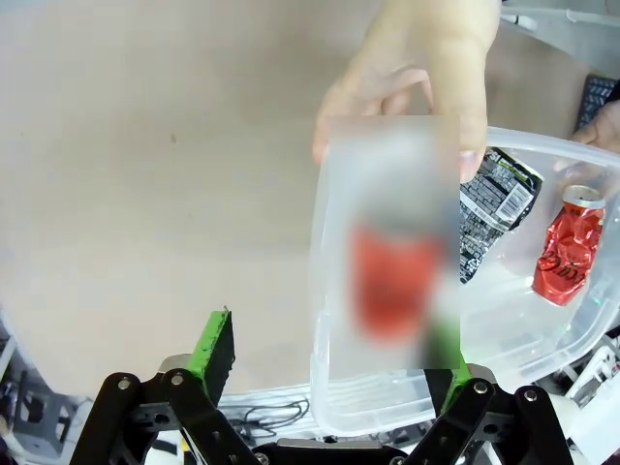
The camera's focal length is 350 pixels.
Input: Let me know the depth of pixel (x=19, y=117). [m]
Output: About 0.277 meters.
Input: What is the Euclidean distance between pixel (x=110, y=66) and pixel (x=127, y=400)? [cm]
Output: About 33.3 centimeters.
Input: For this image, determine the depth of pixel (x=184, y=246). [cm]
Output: About 40.3 centimeters.
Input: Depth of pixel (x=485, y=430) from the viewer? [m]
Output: About 0.089 meters.
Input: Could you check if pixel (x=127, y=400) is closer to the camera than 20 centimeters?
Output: Yes.
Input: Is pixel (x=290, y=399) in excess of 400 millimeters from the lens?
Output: Yes.
